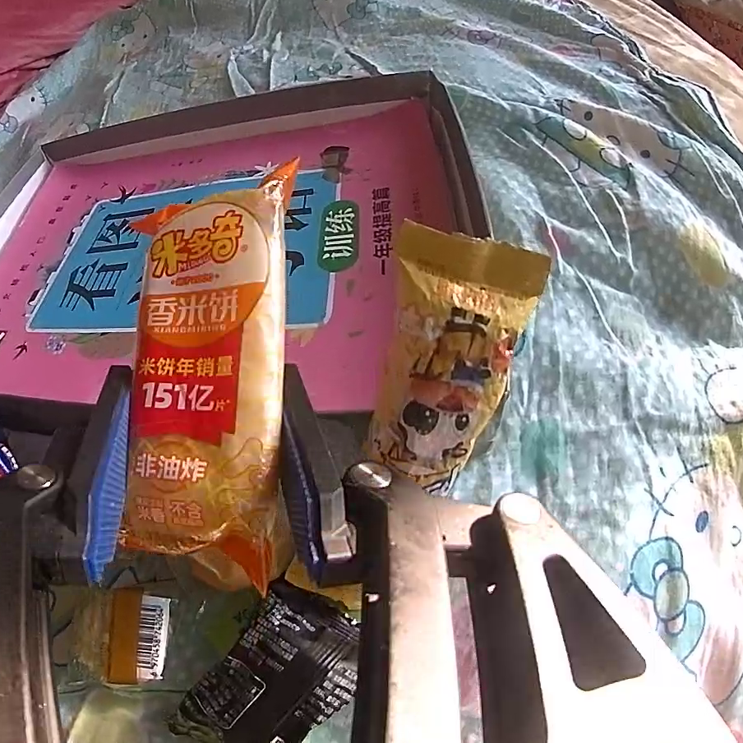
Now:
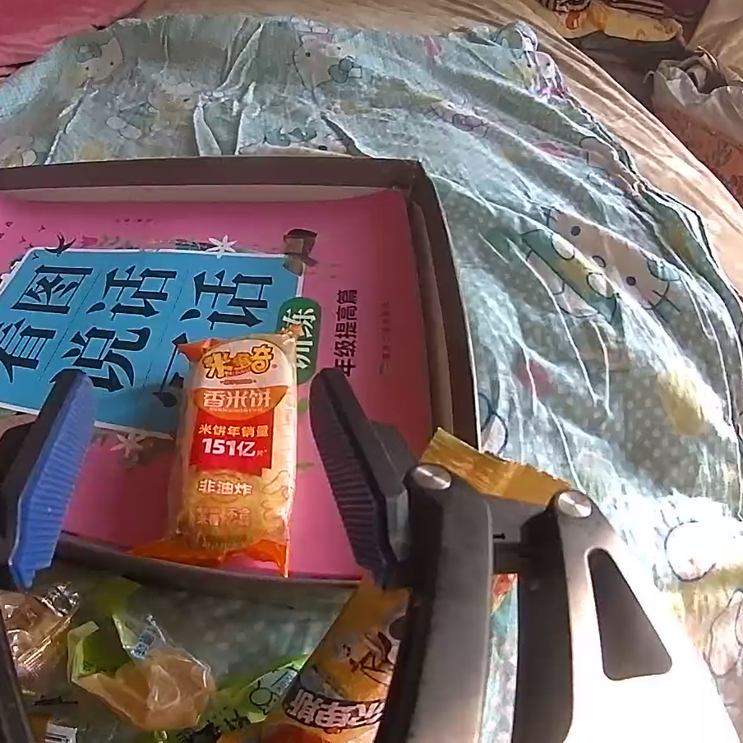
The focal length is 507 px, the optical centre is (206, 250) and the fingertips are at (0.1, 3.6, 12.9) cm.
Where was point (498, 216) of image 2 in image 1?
[513, 111]
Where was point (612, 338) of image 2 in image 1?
[628, 201]
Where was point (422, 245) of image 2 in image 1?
[443, 141]
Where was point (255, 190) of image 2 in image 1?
[290, 119]
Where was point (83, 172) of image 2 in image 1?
[134, 129]
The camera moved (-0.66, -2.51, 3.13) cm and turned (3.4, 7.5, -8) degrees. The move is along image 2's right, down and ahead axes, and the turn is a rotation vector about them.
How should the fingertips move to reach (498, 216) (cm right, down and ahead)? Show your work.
Match in image 1: (513, 111)
Lens distortion: too large to triangulate
Estimated depth ~ 25.2 cm
Right of the camera ~ 16.6 cm
Down from the camera ~ -1.9 cm
Offset = (right, down, depth) - fingertips = (16.6, -1.9, 25.2) - (0.1, 3.6, 12.9) = (16.5, -5.5, 12.3) cm
Is that point where the fingertips would close? no
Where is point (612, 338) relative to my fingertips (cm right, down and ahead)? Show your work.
Match in image 1: (628, 201)
Lens distortion: too large to triangulate
Estimated depth ~ 17.2 cm
Right of the camera ~ 18.5 cm
Down from the camera ~ 4.0 cm
Offset = (right, down, depth) - fingertips = (18.5, 4.0, 17.2) - (0.1, 3.6, 12.9) = (18.4, 0.4, 4.3) cm
Is that point where the fingertips would close? no
